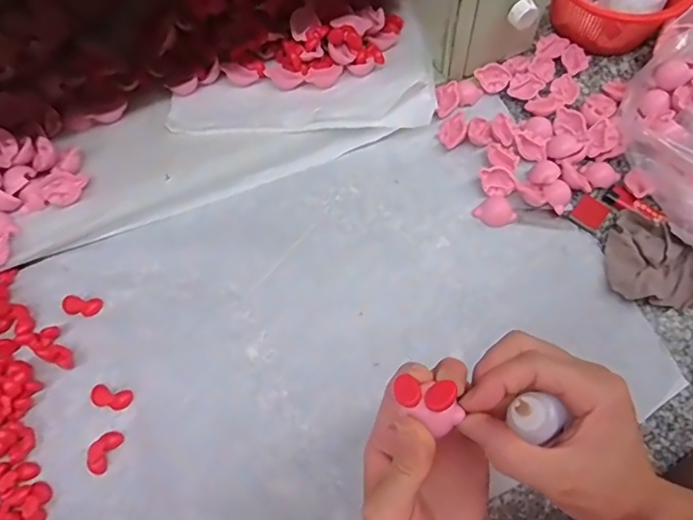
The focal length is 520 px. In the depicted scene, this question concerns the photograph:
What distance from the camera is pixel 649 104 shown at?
47.7 cm

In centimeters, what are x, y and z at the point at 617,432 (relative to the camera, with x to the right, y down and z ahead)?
(13.1, 8.3, 24.0)

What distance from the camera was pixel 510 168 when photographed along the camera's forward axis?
0.476 metres

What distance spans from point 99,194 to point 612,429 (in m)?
0.438

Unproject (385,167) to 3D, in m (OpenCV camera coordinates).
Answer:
(0.039, -0.090, 0.497)

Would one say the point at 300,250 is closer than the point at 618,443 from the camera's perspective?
No

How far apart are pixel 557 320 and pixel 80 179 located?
43.5 cm

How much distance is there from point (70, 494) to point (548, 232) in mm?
442

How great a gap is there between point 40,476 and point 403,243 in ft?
1.109

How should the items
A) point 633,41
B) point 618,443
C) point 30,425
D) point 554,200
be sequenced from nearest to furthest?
point 618,443 < point 30,425 < point 554,200 < point 633,41

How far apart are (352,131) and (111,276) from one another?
0.251m

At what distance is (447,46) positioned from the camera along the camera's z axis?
1.581ft

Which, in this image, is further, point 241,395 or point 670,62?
point 670,62

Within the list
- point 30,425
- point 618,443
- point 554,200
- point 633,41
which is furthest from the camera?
point 633,41

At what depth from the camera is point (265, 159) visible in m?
0.487

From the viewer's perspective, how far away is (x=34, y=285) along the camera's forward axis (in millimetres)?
470

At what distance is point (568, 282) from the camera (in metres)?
0.444

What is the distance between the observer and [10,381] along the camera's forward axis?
16.31 inches

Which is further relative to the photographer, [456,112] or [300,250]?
[456,112]

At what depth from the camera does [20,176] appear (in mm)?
459

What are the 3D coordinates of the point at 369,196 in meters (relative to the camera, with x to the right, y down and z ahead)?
(0.023, -0.060, 0.486)

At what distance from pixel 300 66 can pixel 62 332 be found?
1.043 feet

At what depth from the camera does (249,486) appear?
1.283 feet
